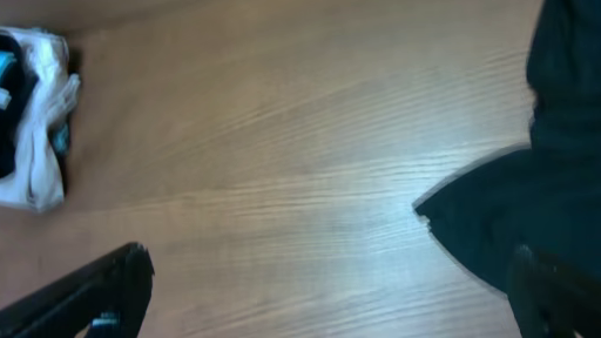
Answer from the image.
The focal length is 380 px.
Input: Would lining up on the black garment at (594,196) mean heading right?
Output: yes
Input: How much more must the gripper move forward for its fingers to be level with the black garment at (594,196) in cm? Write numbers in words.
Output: twenty-eight centimetres
